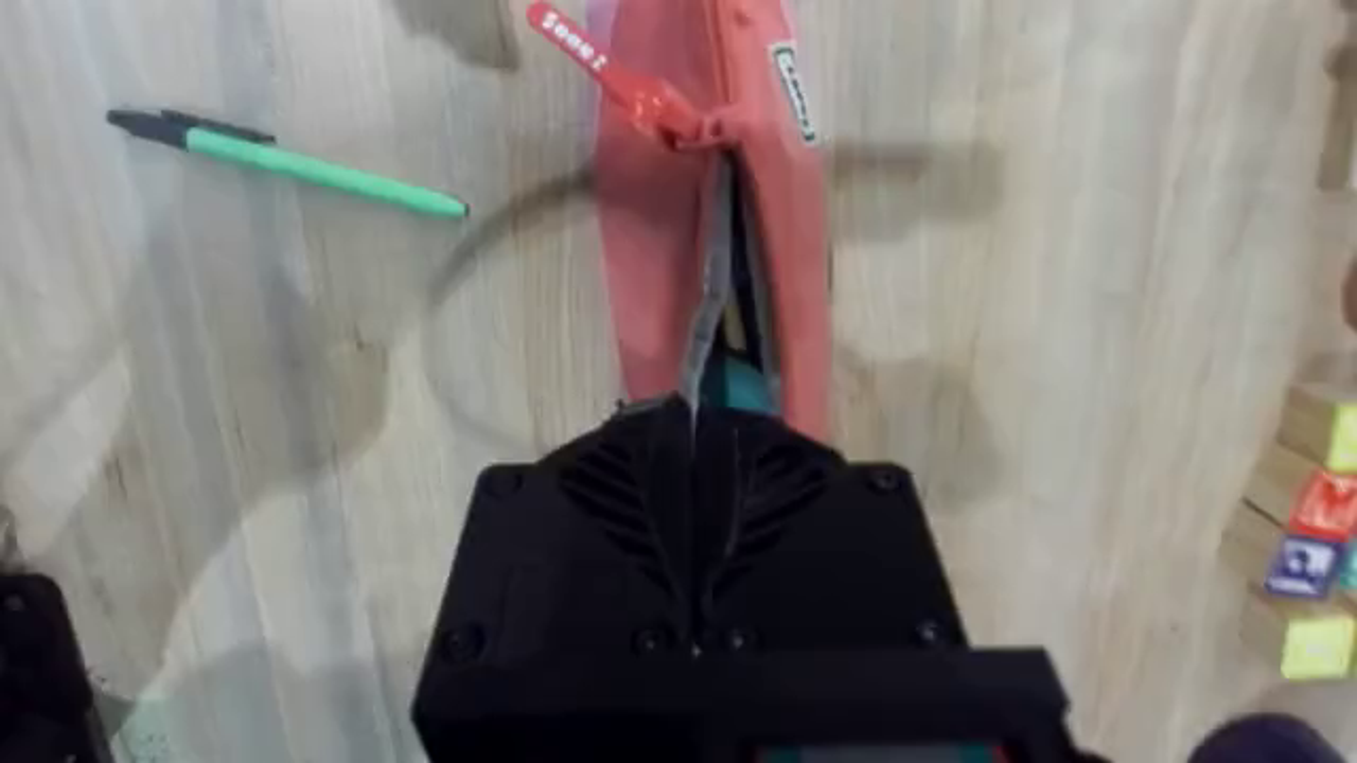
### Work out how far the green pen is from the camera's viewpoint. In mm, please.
315

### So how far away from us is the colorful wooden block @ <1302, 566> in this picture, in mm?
342

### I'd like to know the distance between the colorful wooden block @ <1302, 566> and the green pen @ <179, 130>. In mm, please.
514

